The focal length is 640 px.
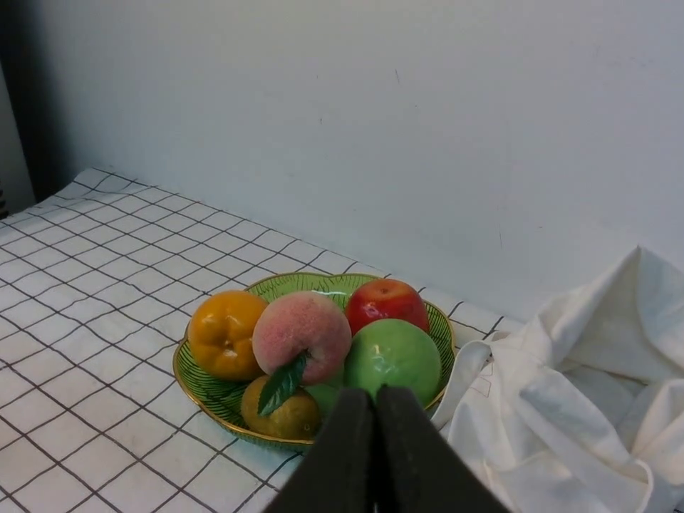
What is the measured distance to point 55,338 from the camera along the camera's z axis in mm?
656

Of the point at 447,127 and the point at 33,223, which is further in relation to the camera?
the point at 33,223

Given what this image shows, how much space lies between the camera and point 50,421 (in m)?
0.551

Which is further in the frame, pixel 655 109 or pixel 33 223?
pixel 33 223

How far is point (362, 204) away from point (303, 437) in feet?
1.074

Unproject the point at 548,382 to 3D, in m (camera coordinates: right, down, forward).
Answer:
(0.139, 0.085, 0.433)

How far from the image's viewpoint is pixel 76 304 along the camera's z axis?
711 millimetres

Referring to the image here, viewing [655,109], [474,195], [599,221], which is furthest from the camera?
[474,195]

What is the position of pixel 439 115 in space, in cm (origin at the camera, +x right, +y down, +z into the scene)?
(9.6, -14.0, 64.2)

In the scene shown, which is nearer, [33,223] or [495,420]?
[495,420]

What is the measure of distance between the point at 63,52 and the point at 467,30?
70.1 cm

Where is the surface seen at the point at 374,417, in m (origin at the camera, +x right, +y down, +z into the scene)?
(0.005, 0.026, 0.102)

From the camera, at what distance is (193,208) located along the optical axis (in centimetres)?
92.6

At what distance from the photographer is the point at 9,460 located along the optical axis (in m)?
0.514

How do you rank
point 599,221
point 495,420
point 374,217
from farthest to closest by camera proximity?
point 374,217, point 599,221, point 495,420

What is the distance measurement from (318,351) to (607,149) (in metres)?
0.300

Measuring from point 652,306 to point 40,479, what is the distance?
20.34 inches

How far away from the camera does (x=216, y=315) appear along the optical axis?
0.553 metres

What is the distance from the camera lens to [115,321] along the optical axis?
68.2 centimetres

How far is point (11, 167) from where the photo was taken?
3.400ft

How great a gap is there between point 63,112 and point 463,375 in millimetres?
862

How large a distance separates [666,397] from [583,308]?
90 mm

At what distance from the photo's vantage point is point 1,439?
53.3 centimetres
